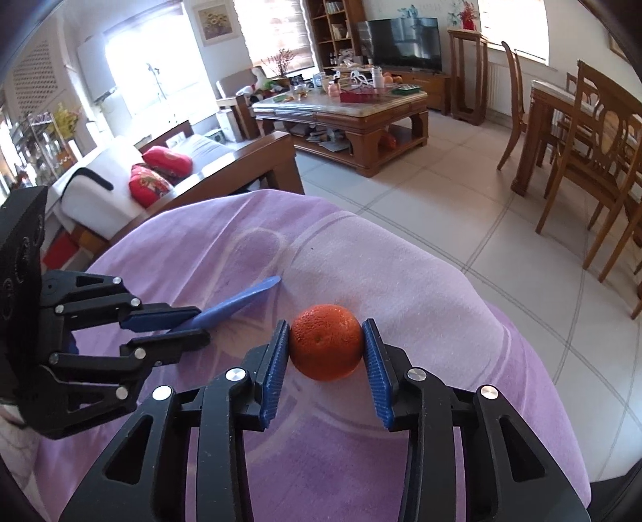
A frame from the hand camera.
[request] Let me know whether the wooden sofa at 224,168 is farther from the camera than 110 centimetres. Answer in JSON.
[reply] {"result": false}
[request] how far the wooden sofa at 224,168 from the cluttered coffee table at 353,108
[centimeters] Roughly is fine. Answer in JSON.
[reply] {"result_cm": 94}
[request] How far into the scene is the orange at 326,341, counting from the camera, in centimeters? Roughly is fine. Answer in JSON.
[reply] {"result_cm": 11}
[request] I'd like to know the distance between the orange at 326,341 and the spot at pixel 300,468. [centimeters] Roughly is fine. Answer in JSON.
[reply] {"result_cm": 7}
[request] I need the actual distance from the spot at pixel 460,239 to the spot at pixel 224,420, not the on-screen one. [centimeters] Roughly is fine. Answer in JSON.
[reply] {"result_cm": 125}
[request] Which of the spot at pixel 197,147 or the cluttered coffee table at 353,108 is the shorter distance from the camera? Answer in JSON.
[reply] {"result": "cluttered coffee table at 353,108"}
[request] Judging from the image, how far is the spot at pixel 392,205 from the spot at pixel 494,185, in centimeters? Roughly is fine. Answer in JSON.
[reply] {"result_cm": 78}
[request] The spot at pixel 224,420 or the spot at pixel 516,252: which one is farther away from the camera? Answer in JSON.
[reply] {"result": "spot at pixel 516,252"}
